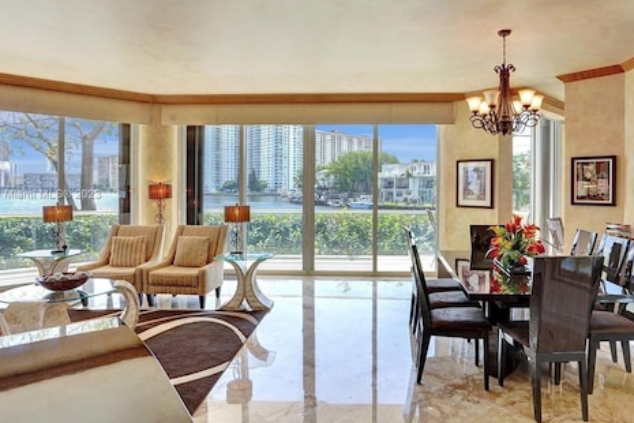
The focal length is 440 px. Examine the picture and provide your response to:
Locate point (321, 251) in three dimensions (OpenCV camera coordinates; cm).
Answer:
(8, 62, 684)

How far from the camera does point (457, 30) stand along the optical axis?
3497 millimetres

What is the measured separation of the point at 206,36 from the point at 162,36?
375 millimetres

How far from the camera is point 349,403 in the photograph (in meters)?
2.90

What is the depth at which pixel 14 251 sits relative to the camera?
6.23 metres

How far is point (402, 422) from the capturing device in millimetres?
2630

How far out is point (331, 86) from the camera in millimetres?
5741

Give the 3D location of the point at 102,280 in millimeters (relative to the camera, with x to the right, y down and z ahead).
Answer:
(-2004, 645, 4430)

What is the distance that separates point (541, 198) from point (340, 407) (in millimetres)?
5537

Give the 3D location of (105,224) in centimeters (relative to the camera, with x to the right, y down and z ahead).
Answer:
(-303, 18, 674)

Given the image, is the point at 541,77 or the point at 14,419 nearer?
the point at 14,419

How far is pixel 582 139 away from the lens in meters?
4.51

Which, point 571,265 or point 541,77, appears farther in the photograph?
point 541,77

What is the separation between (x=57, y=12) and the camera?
3461mm

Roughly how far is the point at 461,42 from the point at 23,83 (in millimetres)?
5152

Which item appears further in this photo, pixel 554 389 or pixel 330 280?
pixel 330 280

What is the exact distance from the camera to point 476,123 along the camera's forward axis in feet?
19.5

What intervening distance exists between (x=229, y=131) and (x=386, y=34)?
3.84 m

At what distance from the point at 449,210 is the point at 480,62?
7.98 feet

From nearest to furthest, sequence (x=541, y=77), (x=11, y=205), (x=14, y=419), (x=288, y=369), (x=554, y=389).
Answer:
(x=14, y=419)
(x=554, y=389)
(x=288, y=369)
(x=541, y=77)
(x=11, y=205)

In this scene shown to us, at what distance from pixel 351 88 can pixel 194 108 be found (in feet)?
7.93

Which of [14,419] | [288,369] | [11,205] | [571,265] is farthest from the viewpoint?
[11,205]

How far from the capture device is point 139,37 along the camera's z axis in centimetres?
400
